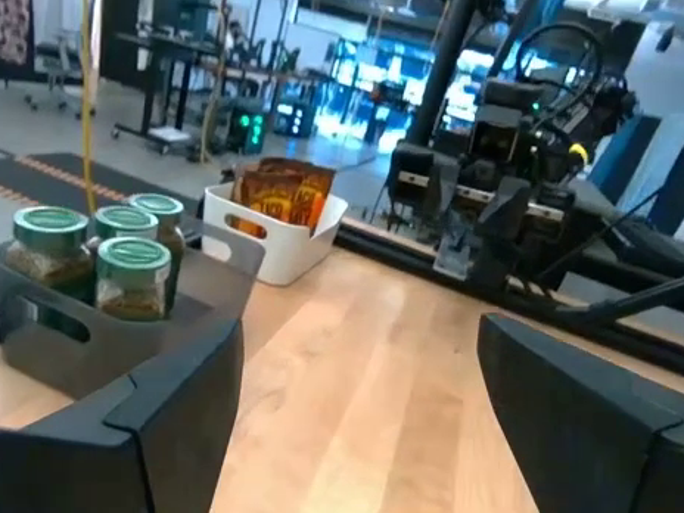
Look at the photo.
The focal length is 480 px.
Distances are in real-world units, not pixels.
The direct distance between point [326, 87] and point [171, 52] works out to 1.62 meters.
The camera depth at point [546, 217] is 0.49 meters.
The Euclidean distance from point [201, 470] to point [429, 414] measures 0.37 meters.
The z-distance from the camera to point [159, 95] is 4.63 meters.
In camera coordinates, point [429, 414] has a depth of 0.42 meters.
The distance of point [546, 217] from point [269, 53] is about 4.93 meters.
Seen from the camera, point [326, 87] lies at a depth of 5.03 meters.
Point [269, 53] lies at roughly 4.88 meters from the camera.
